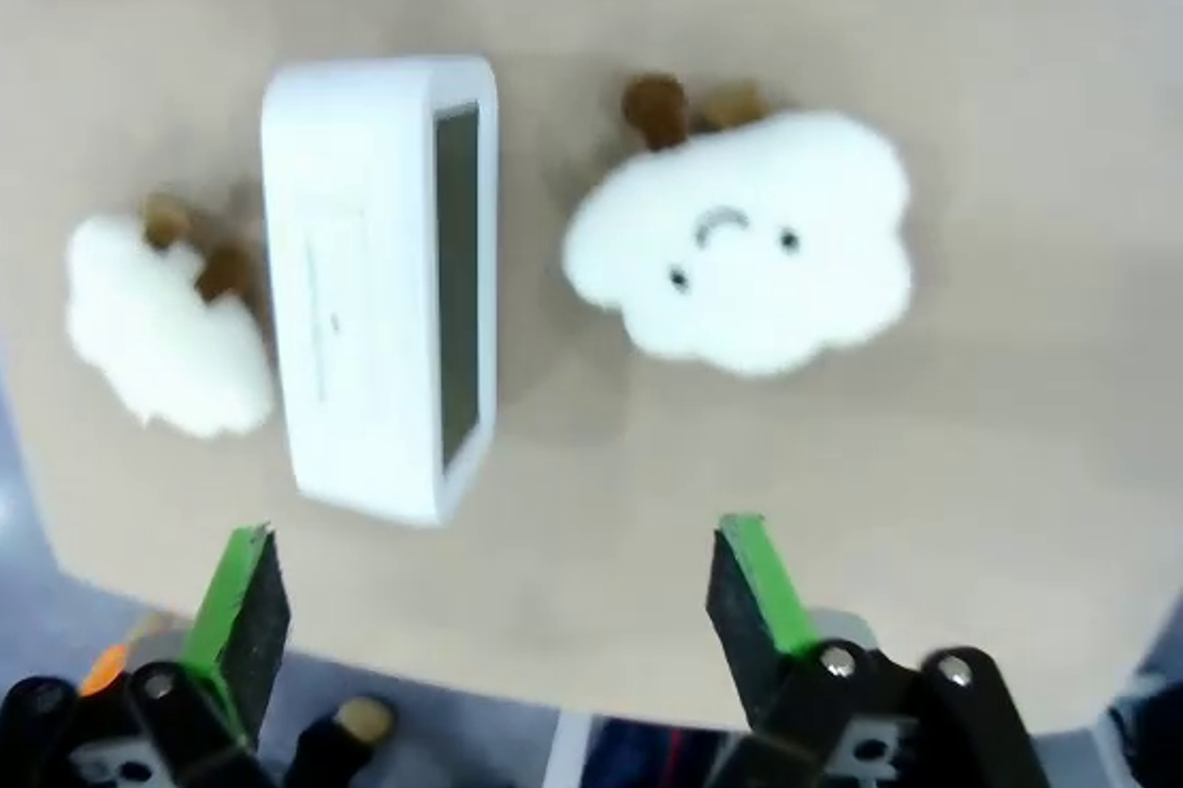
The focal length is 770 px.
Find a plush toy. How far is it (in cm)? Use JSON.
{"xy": [744, 245], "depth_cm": 19.8}
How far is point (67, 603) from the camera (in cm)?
172.7
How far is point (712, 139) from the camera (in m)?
0.207
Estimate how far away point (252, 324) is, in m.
0.285
